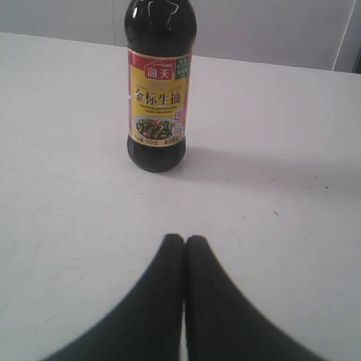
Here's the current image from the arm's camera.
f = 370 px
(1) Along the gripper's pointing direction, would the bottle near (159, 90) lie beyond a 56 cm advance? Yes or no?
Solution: no
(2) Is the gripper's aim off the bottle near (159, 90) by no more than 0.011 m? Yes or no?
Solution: no
